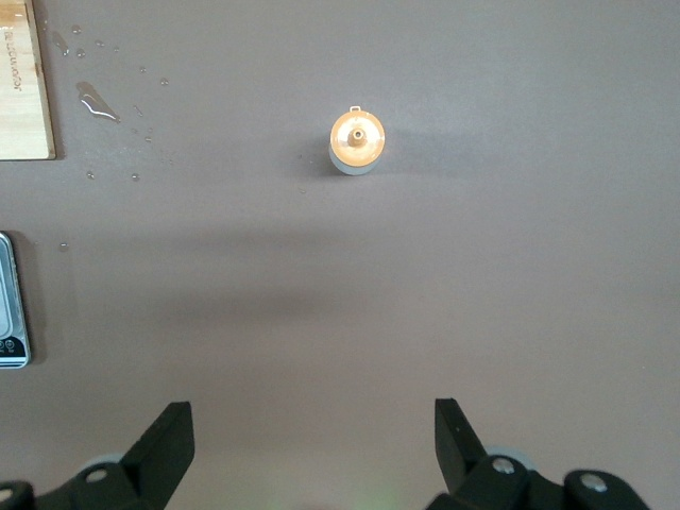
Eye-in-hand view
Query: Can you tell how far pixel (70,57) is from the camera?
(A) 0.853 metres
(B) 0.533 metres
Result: (B) 0.533 metres
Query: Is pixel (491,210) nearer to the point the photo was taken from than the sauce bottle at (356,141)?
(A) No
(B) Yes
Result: (A) No
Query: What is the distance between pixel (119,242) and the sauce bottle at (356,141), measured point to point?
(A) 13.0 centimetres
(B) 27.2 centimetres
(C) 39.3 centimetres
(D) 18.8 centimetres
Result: (C) 39.3 centimetres
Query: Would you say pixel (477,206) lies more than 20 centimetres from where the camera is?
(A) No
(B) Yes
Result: (B) Yes
